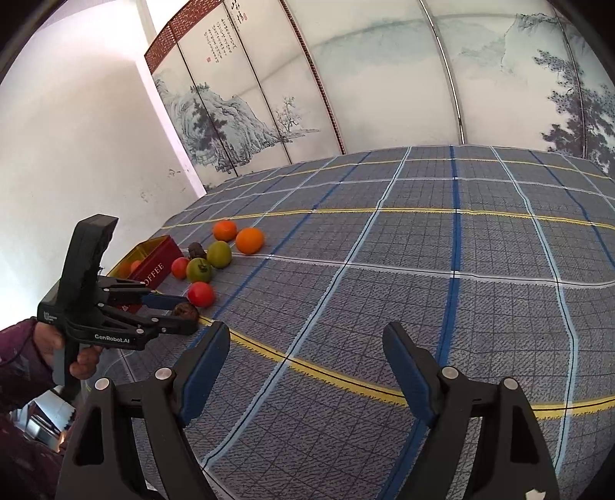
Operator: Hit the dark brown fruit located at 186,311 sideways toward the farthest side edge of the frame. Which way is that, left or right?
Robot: right
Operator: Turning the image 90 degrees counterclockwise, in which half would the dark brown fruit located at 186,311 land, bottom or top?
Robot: bottom
